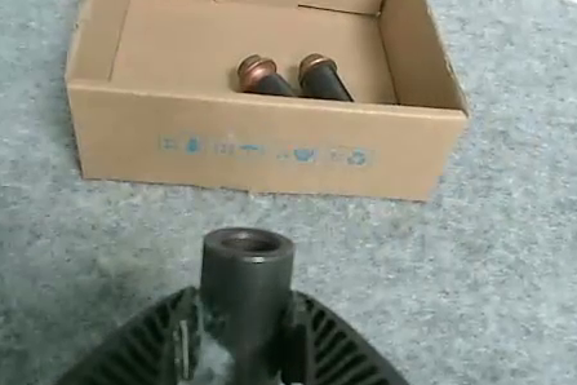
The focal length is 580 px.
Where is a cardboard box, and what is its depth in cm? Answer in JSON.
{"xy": [257, 150], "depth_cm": 23.0}
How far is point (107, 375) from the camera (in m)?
0.095
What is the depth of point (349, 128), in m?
0.222
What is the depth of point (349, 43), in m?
0.329
